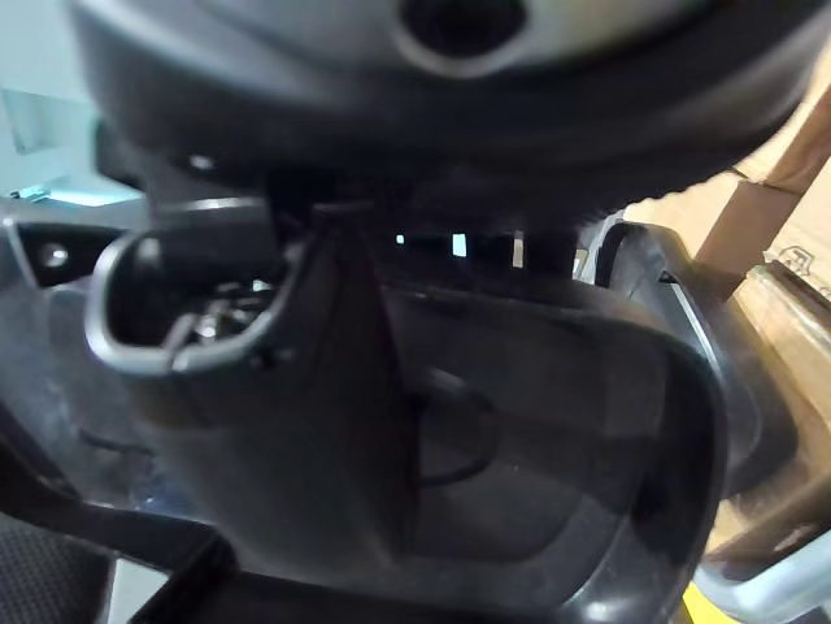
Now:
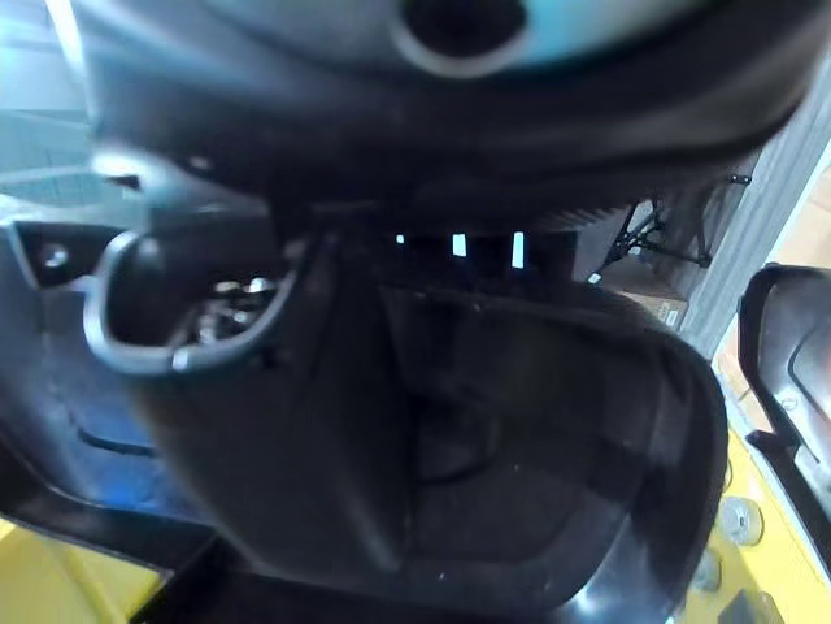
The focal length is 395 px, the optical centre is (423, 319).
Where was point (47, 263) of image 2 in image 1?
moved
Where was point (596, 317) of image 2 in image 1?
on the gripper
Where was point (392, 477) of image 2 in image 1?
on the gripper
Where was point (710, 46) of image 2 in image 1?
on the gripper
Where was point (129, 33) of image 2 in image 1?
on the gripper
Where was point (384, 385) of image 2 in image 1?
on the gripper
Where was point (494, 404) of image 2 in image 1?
moved
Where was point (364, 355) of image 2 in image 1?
on the gripper
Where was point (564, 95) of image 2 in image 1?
on the gripper
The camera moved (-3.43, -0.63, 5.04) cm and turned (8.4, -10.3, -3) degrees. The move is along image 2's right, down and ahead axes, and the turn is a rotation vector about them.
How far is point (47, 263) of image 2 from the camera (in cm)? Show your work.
In image 1: it moved, so can't triangulate
Depth by eye ≈ 7.4 cm
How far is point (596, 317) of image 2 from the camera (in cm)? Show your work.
In image 1: it moves with the camera, so can't triangulate
Depth by eye ≈ 6.5 cm
